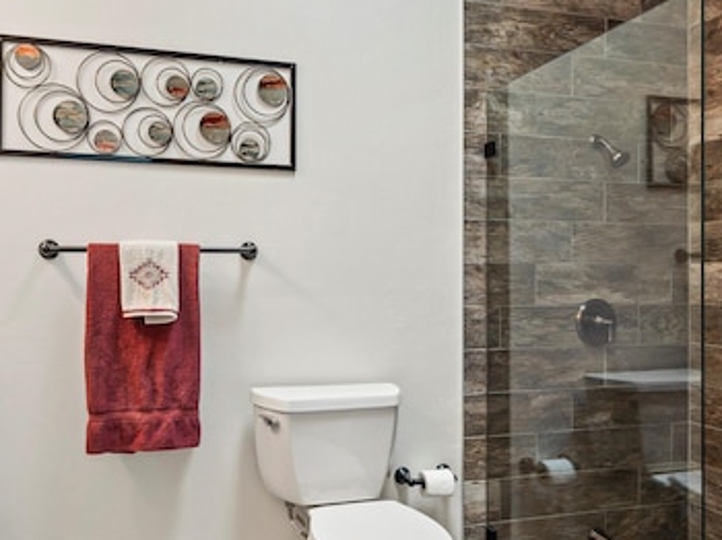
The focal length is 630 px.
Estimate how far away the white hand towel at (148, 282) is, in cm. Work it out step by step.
Edges: (148, 240), (148, 324)
Actual span ≈ 24.6 cm
Apparent span = 324 - 240 = 84 px
Distance from the camera = focal length · actual span / apparent span = 630 · 24.6 / 84 = 184.5 cm
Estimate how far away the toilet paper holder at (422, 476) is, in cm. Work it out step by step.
Edges: (394, 479), (456, 475)
Actual span ≈ 21.0 cm
Apparent span = √((456 - 394)² + (479 - 475)²) = 62 px
Distance from the camera = focal length · actual span / apparent span = 630 · 21.0 / 62 = 213.4 cm
